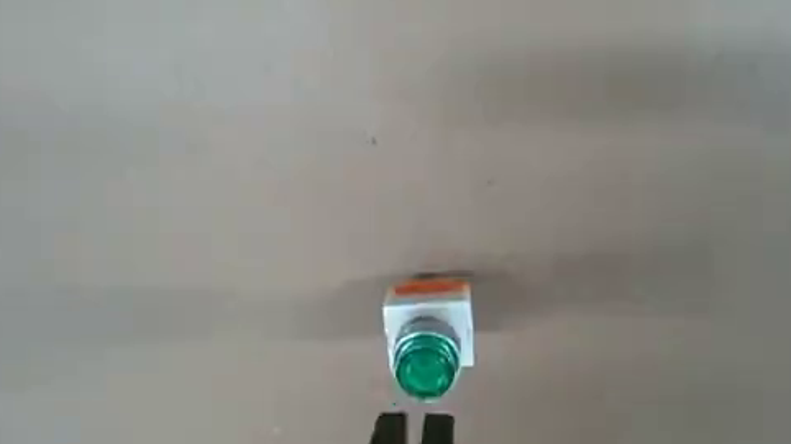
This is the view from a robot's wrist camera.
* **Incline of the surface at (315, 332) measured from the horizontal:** 0 degrees
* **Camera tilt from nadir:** 15 degrees
